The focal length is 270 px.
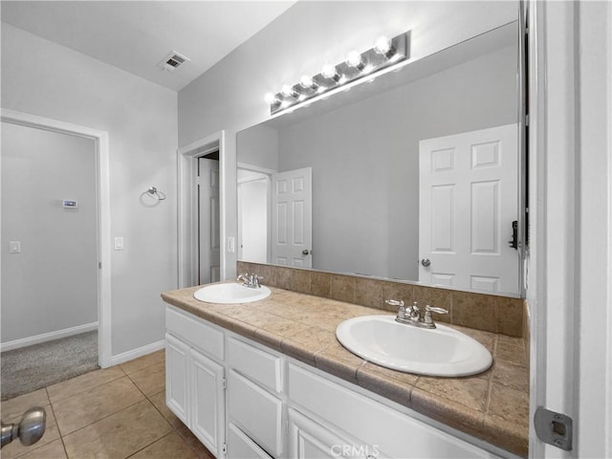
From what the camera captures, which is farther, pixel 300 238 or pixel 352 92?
pixel 300 238

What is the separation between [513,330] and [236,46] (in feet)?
8.32

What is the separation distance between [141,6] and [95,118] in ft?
3.44

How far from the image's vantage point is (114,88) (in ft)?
7.92

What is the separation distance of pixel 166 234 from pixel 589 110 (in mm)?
3047

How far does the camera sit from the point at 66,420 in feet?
5.71

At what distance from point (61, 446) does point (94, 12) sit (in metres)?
2.73

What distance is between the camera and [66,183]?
2.99 meters

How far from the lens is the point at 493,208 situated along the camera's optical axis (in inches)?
41.5

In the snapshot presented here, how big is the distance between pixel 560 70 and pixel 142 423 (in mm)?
2442

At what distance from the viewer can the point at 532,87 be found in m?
0.49

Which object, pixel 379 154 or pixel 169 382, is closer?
pixel 379 154

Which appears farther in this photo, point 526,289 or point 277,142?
point 277,142

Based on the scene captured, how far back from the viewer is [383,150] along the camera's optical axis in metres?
1.35

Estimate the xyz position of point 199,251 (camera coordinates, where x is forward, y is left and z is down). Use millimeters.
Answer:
(2898, 1155, 243)

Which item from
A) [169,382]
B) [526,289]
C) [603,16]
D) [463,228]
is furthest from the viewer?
[169,382]

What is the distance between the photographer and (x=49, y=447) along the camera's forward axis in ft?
5.03

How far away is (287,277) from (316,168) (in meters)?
0.74

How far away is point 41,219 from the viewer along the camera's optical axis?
2826 millimetres

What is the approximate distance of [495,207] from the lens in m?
1.05

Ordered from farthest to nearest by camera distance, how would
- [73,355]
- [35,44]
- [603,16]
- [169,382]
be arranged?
[73,355] → [35,44] → [169,382] → [603,16]

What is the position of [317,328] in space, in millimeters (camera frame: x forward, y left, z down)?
(1100, -49, 407)

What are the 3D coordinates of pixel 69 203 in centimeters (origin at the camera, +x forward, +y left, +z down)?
(301, 266, -30)
